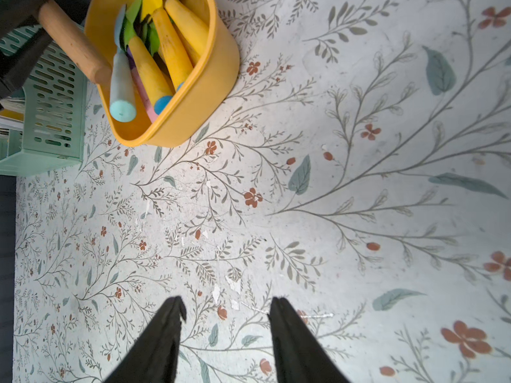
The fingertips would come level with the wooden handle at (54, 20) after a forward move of 18 cm.
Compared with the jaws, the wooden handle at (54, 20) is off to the left.
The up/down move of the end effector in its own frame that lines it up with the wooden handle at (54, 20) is 12 cm up.
